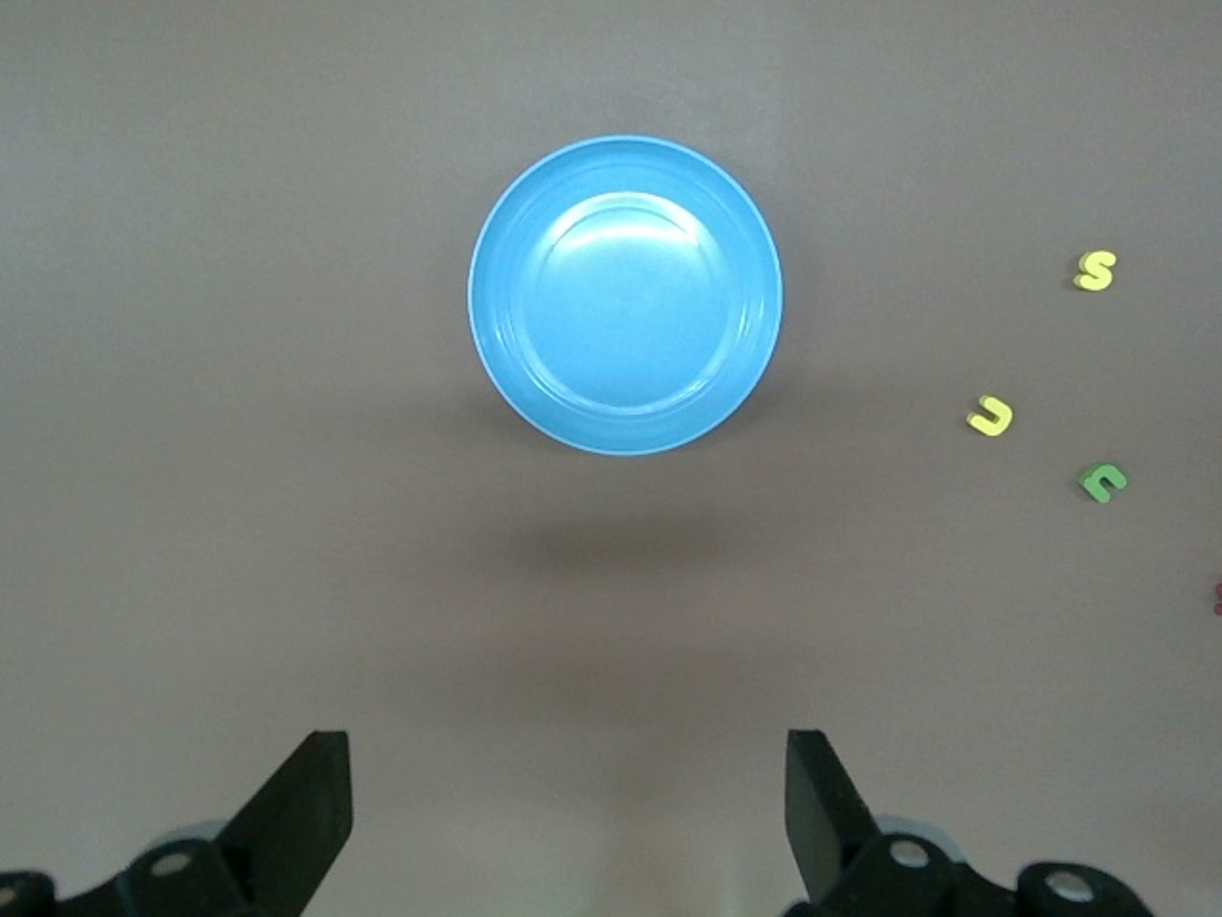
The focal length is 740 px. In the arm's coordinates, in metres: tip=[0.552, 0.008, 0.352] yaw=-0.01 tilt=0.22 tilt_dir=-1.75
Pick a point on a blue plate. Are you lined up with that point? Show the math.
Blue plate: pixel (627, 295)
Where the gripper would land: (619, 400)
Error right in the picture ~ 0.006 m
Error up in the picture ~ 0.069 m
Picture right, in the arm's axes = (cos(yaw), sin(yaw)) = (cos(-0.01), sin(-0.01)) = (1.000, -0.010)
Picture up, in the arm's axes = (-sin(yaw), cos(yaw)) = (0.010, 1.000)
Move = error right * picture right + error up * picture up = 0.006 * (1.000, -0.010) + 0.069 * (0.010, 1.000) = (0.007, 0.069) m
Target = tip + move = (0.552, 0.008) + (0.007, 0.069) = (0.559, 0.077) m
Distance to move = sqrt(0.007**2 + 0.069**2) = 0.069 m
Lined up (within 0.02 m)? 0.069 >= 0.02, so no
